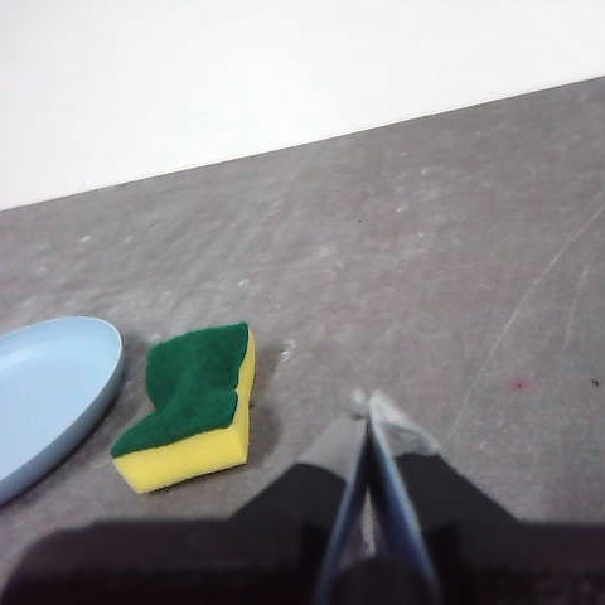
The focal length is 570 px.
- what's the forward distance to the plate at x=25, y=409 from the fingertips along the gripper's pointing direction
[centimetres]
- 23.4 centimetres.
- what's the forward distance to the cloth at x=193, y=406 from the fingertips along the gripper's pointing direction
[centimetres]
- 15.1 centimetres.
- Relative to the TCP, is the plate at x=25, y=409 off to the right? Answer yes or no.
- No.
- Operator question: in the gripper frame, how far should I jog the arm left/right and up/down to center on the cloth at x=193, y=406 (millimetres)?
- Left 94 millimetres, then down 92 millimetres.
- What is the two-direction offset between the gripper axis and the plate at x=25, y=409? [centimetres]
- Left 24.2 centimetres, then down 14.5 centimetres.
